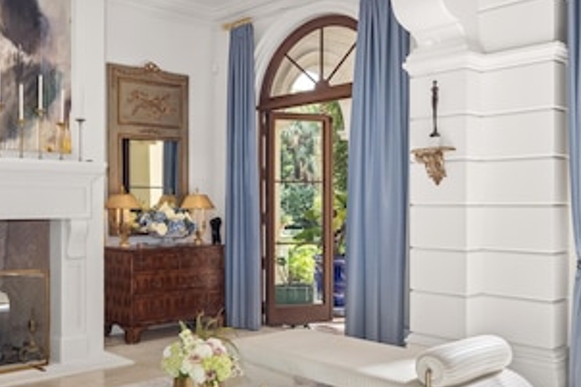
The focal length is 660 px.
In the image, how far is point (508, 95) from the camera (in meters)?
4.64

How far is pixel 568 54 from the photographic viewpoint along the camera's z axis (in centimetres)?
452

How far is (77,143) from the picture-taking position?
16.7 ft

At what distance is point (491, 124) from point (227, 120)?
2903 millimetres

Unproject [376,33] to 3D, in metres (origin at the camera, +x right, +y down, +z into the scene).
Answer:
(0.65, -1.27, 5.60)

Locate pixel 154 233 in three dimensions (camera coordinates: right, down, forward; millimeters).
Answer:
(-1290, 384, 6170)

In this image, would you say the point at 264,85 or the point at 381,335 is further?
the point at 264,85

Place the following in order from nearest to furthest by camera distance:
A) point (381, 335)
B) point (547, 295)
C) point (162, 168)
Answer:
point (547, 295) → point (381, 335) → point (162, 168)

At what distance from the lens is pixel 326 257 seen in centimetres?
693

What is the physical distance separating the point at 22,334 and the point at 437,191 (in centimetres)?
323

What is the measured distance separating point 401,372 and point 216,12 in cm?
477

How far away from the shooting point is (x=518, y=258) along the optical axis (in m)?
4.59

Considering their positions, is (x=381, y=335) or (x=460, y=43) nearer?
(x=460, y=43)

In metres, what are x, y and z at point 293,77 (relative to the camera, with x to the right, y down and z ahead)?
(0.00, -1.12, 6.64)

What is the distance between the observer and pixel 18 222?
4.89m

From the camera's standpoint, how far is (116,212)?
6.18 meters

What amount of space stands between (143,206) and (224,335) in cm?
345

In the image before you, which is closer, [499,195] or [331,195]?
[499,195]

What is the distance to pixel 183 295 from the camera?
615cm

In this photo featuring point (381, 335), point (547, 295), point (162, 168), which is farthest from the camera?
point (162, 168)

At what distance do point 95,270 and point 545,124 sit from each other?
335 cm

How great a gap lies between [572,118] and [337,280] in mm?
4352

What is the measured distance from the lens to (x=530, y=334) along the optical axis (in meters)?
4.54
